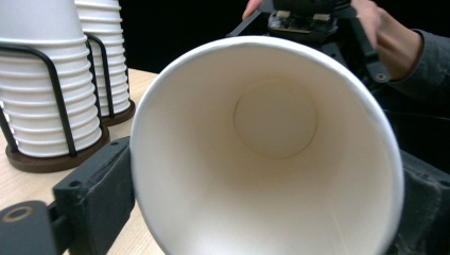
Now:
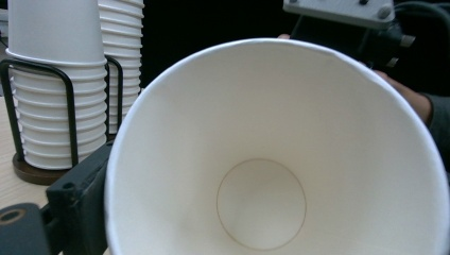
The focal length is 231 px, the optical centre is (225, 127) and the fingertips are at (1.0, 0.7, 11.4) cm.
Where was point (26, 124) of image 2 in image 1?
[12, 113]
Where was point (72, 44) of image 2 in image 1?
[46, 20]
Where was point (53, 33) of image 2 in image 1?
[23, 9]
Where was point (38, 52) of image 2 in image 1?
[11, 32]
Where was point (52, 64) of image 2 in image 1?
[28, 44]
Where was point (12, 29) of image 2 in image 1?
out of view
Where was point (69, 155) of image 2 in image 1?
[64, 140]
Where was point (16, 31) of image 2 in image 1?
out of view
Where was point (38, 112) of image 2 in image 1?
[23, 98]
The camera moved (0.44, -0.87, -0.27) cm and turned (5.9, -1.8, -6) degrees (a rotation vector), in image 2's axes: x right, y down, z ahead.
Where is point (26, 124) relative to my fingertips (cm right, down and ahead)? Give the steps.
Same point in image 1: (12, 113)
Lens distortion: small
Corrected for the turn = (12, 113) rotated by (-5.9, 1.8, 6) degrees = (27, 116)
Disparity in y = 116 - 124 = -8 px, too small to triangulate
Estimated depth ≈ 23.8 cm
Right of the camera ≈ -20.7 cm
Down from the camera ≈ -0.3 cm
Offset = (right, down, depth) - fingertips = (-20.7, -0.3, 23.8) - (1.0, 0.7, 11.4) = (-21.7, -1.0, 12.4) cm
Would closing now pinch that exact spot? no
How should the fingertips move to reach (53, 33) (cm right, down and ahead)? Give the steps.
Same point in image 1: (23, 9)
Lens distortion: small
Corrected for the turn = (23, 9) rotated by (-5.9, 1.8, 6) degrees = (56, 22)
Disparity in y = 22 - 33 = -11 px
Pixels from centre = 22 - 127 = -105 px
Depth = (focal length * move down - pixels from centre * move ahead) / disparity = (231 * (-0.87) - (-105) * (-0.27)) / (-11) = (-200.97 - 28.35) / (-11) = -229.32 / (-11) = 20.8 cm
Right of the camera ≈ -15.6 cm
Down from the camera ≈ -8.6 cm
Offset = (right, down, depth) - fingertips = (-15.6, -8.6, 20.8) - (1.0, 0.7, 11.4) = (-16.6, -9.3, 9.4) cm
Would closing now pinch that exact spot? no
